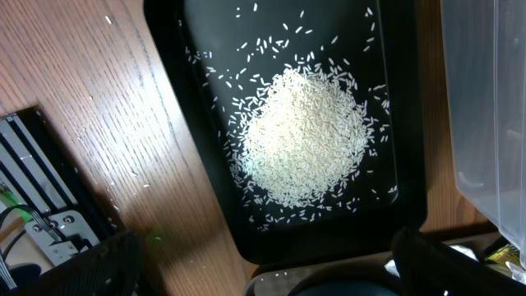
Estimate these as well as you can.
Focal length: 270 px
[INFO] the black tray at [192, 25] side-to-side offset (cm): left by 6.1
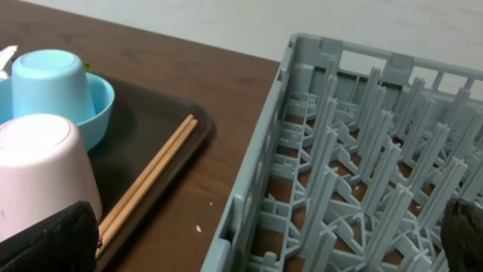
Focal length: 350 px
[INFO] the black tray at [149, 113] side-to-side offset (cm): left by 13.6
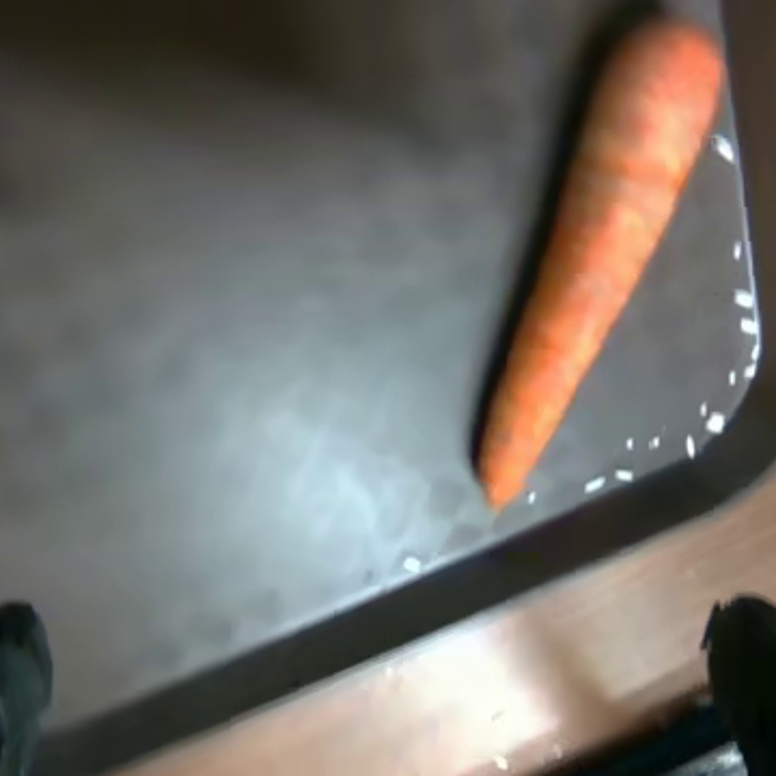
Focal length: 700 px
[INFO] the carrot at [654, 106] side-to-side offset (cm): right by 6.3
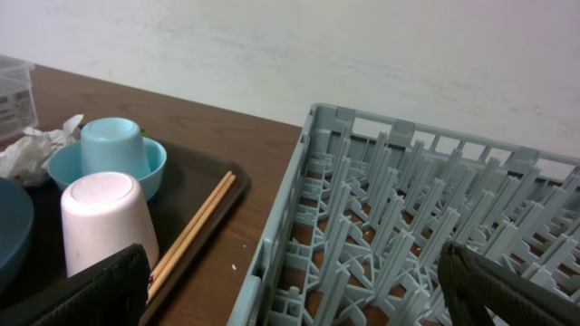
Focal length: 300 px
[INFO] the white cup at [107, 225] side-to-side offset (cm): left by 13.5
